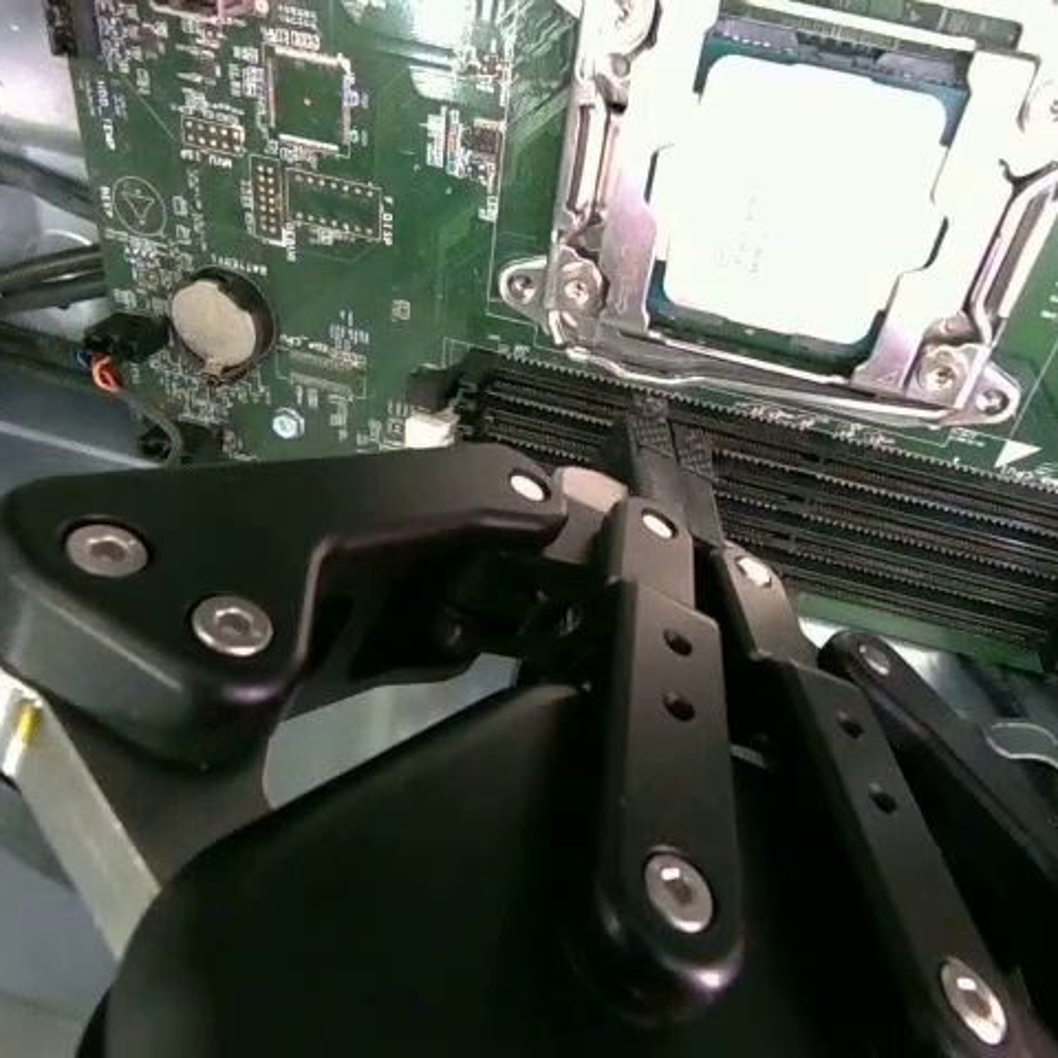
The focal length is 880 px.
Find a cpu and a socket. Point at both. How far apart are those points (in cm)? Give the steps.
Cpu: at (796, 199), depth ~ 14.7 cm
Socket: at (609, 221), depth ~ 15.7 cm
Difference in the image plane ~ 3.1 cm
Depth difference = 15.7 - 14.7 = 1.0 cm
Total distance = sqrt(difference in the image plane**2 + depth difference**2) = sqrt(3.1**2 + 1.0**2) = 3.3 cm
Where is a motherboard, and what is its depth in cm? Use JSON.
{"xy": [325, 133], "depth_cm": 16.6}
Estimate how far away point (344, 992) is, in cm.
5.4
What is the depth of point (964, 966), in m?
0.067
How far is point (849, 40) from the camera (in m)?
0.135
